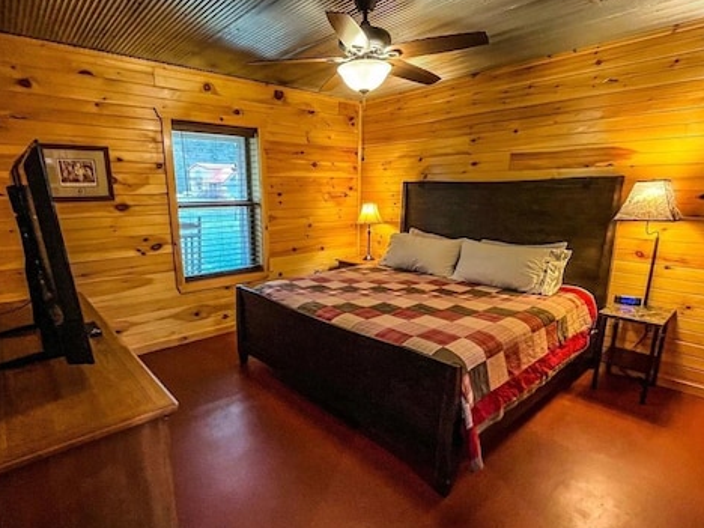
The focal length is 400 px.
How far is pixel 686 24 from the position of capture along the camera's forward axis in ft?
8.98

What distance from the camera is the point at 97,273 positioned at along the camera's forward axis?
299 centimetres

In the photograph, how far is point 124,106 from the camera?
118 inches

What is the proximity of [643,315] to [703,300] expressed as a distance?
1.33 ft

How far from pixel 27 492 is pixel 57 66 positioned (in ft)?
9.38

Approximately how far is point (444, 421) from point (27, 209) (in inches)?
73.9

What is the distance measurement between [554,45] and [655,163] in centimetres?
108

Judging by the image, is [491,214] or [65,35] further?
[491,214]

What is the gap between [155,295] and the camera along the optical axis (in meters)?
3.33

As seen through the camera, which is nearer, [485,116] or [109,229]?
[109,229]

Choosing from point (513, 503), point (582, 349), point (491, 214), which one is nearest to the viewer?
point (513, 503)

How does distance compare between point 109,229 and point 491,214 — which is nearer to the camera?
point 109,229

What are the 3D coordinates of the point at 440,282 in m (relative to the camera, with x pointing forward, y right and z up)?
(3.26, 0.68, -0.15)

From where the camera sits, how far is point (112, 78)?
2929 millimetres

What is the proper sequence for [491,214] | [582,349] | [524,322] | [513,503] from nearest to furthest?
[513,503] < [524,322] < [582,349] < [491,214]

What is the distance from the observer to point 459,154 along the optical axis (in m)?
3.89

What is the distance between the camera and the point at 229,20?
2.47 meters

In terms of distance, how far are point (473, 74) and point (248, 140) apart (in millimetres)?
2103

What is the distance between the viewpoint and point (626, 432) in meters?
2.40

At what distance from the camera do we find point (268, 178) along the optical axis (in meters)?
3.92

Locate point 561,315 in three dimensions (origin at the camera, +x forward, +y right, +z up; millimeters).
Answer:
(2594, 1280, -322)

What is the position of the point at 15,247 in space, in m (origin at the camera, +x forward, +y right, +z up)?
(2.62, -2.33, 0.11)

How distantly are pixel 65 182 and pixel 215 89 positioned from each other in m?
1.45
